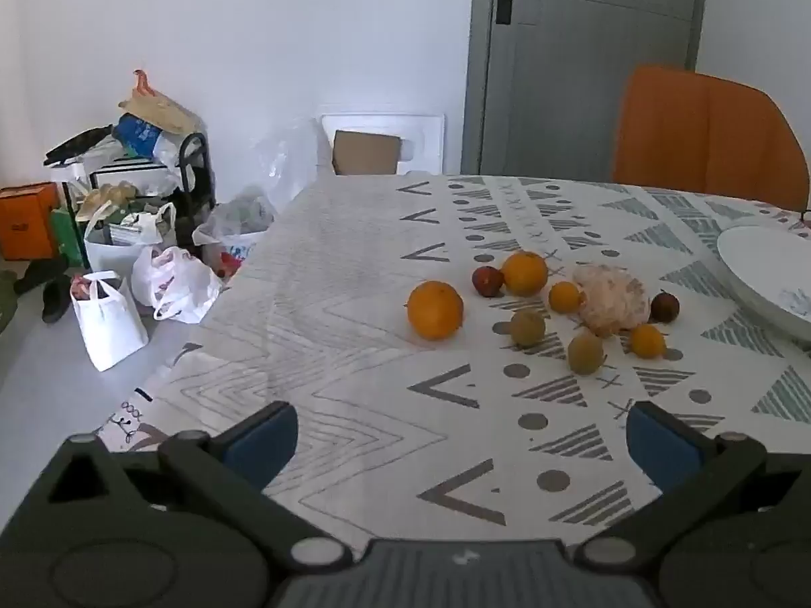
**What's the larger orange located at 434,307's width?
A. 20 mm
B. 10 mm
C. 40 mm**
C

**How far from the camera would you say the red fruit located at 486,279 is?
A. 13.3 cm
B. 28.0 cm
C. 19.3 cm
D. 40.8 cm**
D

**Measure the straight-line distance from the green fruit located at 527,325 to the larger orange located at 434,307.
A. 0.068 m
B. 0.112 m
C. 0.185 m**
A

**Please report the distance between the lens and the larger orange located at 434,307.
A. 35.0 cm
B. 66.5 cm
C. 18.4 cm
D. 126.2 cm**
A

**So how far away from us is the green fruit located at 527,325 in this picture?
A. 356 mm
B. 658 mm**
A

